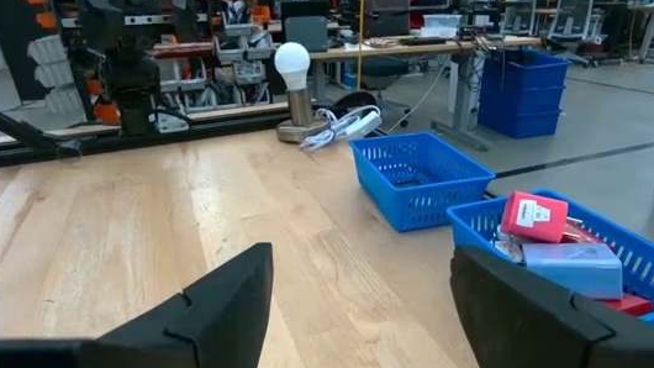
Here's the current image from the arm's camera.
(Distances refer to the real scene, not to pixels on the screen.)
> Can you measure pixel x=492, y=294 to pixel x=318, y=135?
The Euclidean distance from pixel x=492, y=294 to pixel x=318, y=135 measures 59.8cm.
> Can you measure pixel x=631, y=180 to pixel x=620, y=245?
The Euclidean distance from pixel x=631, y=180 to pixel x=620, y=245 measures 255.5cm.
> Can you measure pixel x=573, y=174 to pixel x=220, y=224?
The Euclidean distance from pixel x=573, y=174 to pixel x=220, y=224 measures 256.5cm.
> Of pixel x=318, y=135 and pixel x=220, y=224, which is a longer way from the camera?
Of the two, pixel x=318, y=135 and pixel x=220, y=224, the farther is pixel x=318, y=135.
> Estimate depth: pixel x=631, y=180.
The camera's distance to pixel x=631, y=180 comes out to 234.7cm.
